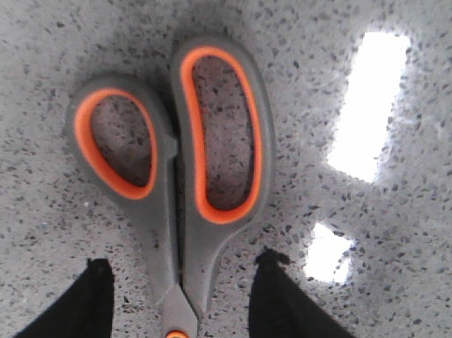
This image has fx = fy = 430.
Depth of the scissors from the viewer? about 16.7 centimetres
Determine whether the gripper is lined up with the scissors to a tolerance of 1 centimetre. no
